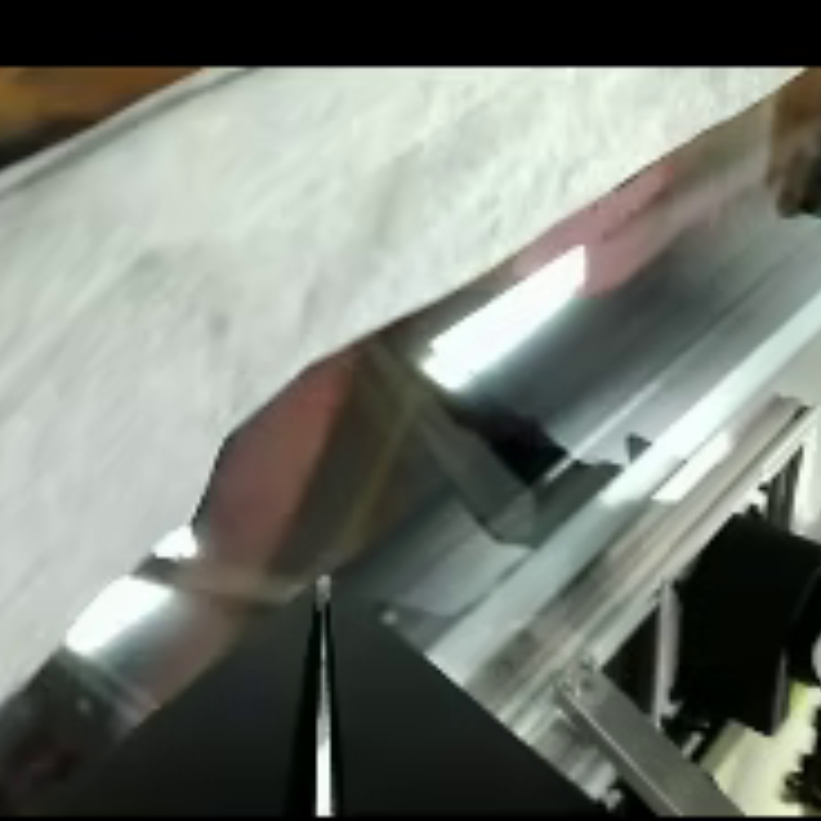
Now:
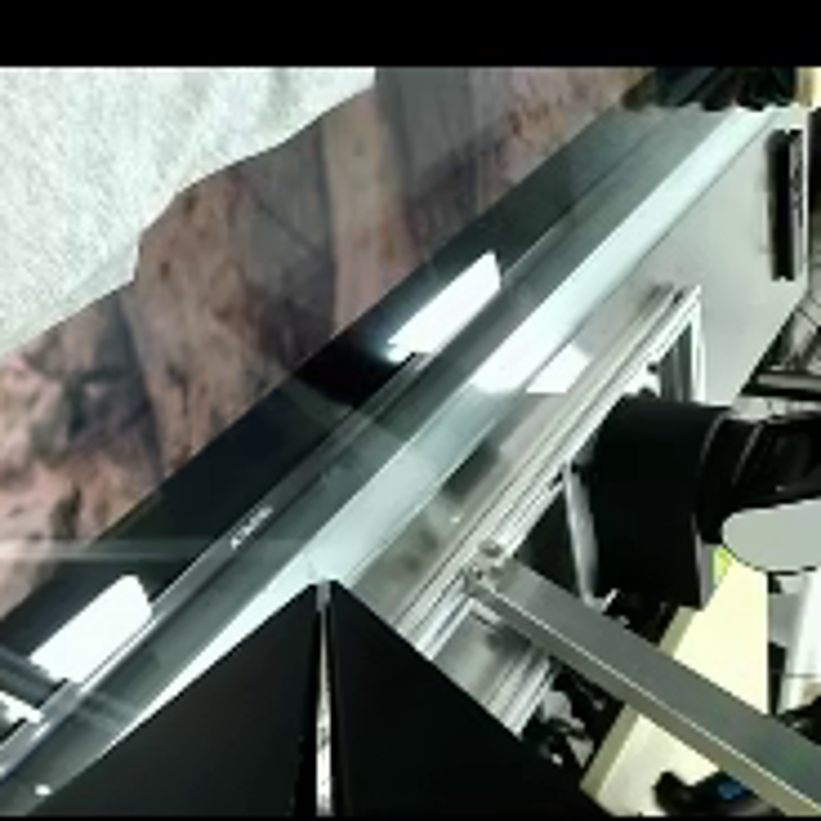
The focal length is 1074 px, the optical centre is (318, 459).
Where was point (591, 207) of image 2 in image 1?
[739, 324]
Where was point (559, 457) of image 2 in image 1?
[663, 570]
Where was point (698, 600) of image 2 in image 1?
[768, 725]
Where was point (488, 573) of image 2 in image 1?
[579, 686]
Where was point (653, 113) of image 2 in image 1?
[817, 231]
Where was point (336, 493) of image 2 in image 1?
[459, 598]
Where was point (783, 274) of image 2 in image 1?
out of view
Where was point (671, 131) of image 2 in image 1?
out of view
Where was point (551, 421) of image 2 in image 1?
[659, 529]
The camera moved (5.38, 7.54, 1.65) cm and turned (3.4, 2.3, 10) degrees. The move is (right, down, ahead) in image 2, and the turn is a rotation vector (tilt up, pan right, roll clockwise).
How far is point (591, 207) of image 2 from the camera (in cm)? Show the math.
In image 1: (739, 324)
Lens distortion: small
Corrected for the turn = (739, 324) rotated by (-3.4, -2.3, -10) degrees = (664, 324)
Shift in y = 324 - 207 = 117 px
Pixels from centre = 324 - 459 = -135 px
Depth = (focal length · move down - pixels from centre · move ahead) / shift = (1074 · 7.54 - (-135) · 1.65) / 117 = (8097.96 - (-222.75)) / 117 = 8320.71 / 117 = 71.1 cm
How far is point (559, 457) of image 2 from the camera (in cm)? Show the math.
In image 1: (663, 570)
Lens distortion: small
Corrected for the turn = (663, 570) rotated by (-3.4, -2.3, -10) degrees = (638, 575)
Shift in y = 575 - 457 = 118 px
Pixels from centre = 575 - 459 = 116 px
Depth = (focal length · move down - pixels from centre · move ahead) / shift = (1074 · 7.54 - 116 · 1.65) / 118 = (8097.96 - 191.4) / 118 = 7906.56 / 118 = 67.0 cm
